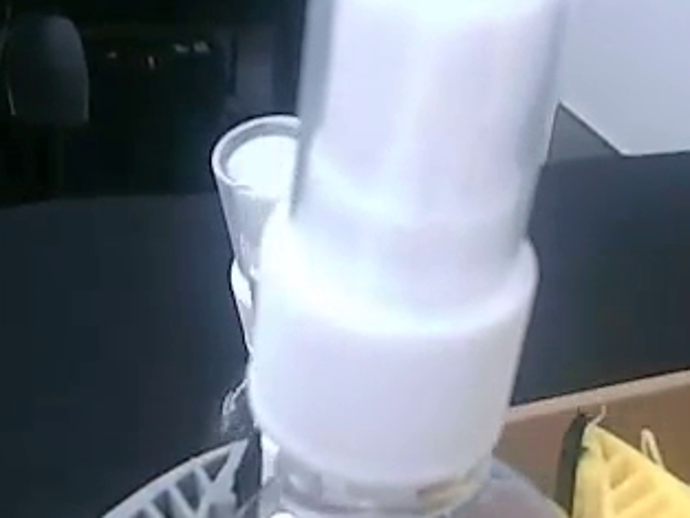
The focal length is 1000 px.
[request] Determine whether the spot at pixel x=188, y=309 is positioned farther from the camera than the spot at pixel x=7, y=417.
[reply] Yes.
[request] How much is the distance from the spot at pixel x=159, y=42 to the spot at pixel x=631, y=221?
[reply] Approximately 1.505 m.
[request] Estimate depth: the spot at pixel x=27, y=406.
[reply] Approximately 0.325 m.
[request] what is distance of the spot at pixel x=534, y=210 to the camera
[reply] Approximately 0.453 m.
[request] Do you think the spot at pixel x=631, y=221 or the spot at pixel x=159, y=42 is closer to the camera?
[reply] The spot at pixel x=631, y=221.
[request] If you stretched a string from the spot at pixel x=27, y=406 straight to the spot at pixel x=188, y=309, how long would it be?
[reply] Approximately 0.072 m.
